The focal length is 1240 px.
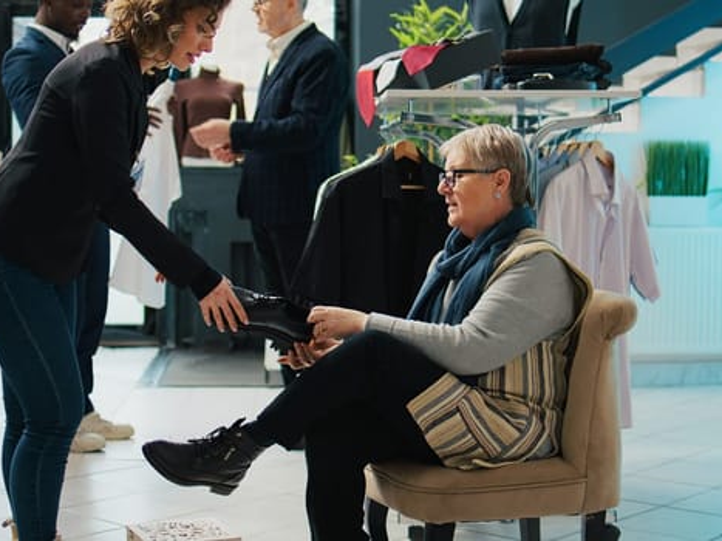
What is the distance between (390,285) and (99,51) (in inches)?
55.2

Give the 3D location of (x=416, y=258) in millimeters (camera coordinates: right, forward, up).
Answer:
(161, 3580, 34)

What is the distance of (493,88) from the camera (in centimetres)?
358

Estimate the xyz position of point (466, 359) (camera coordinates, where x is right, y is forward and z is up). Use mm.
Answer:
(213, 2507, -180)

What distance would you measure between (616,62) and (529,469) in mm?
4374

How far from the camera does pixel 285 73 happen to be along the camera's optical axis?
14.4 ft

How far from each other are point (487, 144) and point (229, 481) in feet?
2.96

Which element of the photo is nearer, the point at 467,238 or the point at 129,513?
the point at 467,238

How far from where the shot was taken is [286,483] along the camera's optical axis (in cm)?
403

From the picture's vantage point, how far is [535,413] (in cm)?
253

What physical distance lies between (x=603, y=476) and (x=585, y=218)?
1276 millimetres

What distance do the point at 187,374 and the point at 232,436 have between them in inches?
164

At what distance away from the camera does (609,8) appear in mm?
7111

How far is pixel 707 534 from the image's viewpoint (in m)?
3.44

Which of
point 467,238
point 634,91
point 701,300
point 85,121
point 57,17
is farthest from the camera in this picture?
point 701,300

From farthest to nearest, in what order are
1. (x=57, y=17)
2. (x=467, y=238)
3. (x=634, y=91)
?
(x=57, y=17) → (x=634, y=91) → (x=467, y=238)

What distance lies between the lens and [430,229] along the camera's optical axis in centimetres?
355

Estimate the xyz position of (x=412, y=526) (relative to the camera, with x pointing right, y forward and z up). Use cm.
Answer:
(13, 320, -66)

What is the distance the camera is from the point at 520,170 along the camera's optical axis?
8.85 feet

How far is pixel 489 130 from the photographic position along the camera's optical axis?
8.92ft

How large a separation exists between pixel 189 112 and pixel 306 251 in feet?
12.7

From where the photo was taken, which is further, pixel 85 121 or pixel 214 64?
pixel 214 64

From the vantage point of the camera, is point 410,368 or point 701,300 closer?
point 410,368
